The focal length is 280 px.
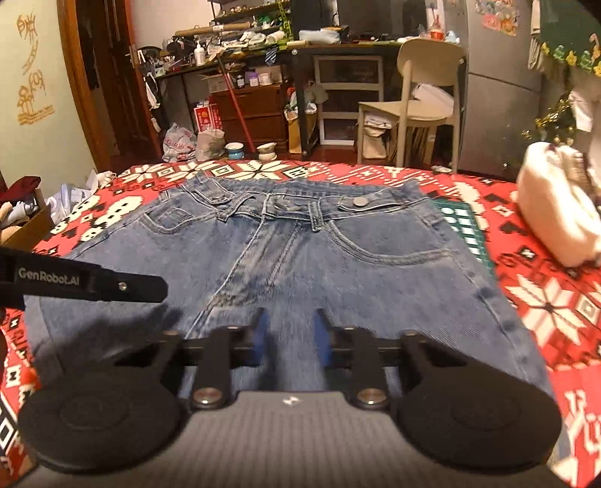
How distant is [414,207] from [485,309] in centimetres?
14.4

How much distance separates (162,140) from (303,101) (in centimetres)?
121.3

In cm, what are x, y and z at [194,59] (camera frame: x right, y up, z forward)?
(-69.5, 136.5, 161.8)

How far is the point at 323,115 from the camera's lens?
1796 mm

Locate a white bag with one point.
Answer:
[555, 217]

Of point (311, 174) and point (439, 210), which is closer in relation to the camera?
point (439, 210)

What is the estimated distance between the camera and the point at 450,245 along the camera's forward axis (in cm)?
23.2

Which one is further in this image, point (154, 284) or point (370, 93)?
point (370, 93)

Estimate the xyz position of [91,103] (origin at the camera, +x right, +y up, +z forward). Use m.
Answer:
(-1.282, 0.926, 1.282)

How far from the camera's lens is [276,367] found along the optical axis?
161mm

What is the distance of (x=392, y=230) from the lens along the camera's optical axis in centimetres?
26.0

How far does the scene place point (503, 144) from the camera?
1205mm

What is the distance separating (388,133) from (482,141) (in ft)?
2.009

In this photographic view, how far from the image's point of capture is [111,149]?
2.541m

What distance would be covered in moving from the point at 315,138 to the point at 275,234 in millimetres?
1766

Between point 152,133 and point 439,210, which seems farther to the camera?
point 152,133

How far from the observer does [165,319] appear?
0.201 metres

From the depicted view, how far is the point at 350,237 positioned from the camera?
25.5 centimetres
